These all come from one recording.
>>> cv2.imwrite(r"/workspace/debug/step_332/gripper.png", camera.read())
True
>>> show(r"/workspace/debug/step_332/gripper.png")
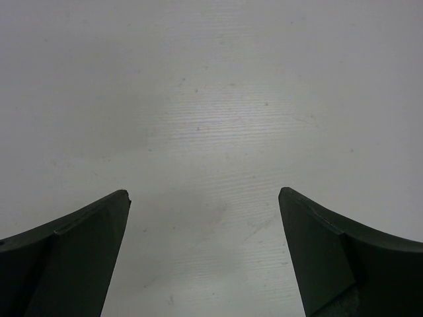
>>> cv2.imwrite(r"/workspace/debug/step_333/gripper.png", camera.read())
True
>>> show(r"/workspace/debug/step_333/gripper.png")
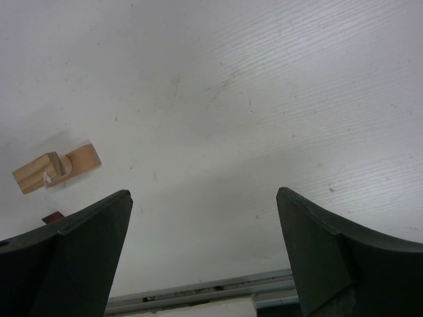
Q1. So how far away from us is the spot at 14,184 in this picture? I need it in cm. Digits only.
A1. 38.1

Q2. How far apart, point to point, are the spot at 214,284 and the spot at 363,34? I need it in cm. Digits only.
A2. 33.2

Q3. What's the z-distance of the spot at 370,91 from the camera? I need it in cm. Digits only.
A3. 25.5

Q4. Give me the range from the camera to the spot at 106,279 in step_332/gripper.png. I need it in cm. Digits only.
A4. 11.7

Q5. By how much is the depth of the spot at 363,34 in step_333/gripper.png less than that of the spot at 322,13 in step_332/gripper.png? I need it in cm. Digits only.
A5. 7.6

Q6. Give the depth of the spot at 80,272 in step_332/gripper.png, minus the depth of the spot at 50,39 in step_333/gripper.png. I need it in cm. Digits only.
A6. -22.3

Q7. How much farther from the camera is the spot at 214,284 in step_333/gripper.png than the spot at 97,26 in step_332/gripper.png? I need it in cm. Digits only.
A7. 5.5

